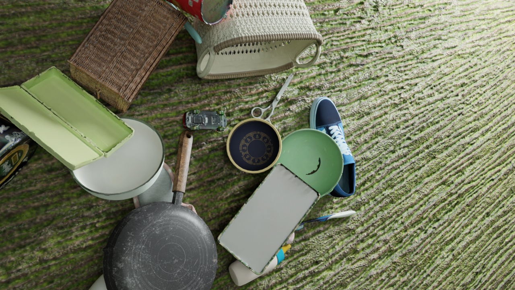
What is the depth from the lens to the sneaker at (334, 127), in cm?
85.5
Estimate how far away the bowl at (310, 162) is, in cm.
81.4
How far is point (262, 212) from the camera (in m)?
0.72
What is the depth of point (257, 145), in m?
0.74
